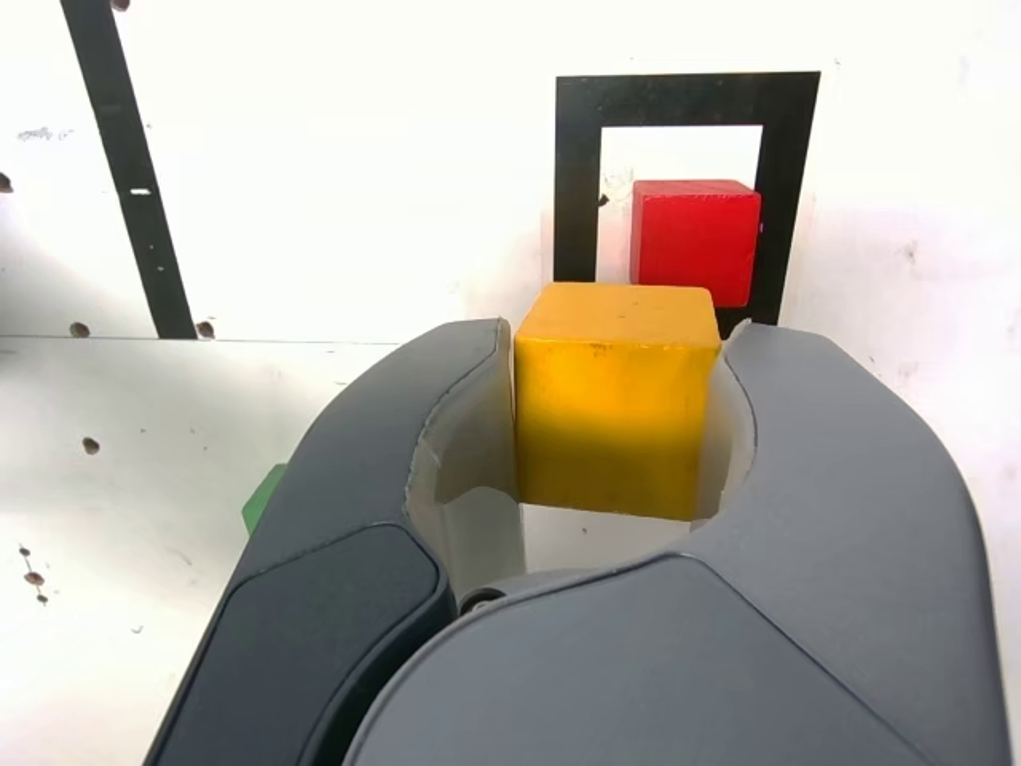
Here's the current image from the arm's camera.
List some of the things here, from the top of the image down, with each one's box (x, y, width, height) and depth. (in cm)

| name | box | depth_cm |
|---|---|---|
| red cube | [630, 180, 131, 128] | 21.5 |
| green block | [242, 464, 45, 72] | 29.1 |

